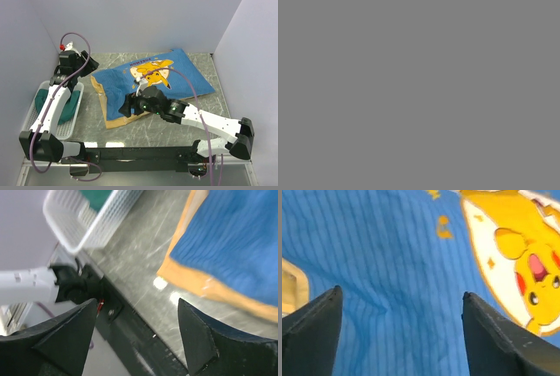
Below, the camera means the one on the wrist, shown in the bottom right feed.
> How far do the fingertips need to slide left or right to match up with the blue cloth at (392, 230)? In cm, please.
2.4 centimeters left.
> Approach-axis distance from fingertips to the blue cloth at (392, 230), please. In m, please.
0.186 meters.
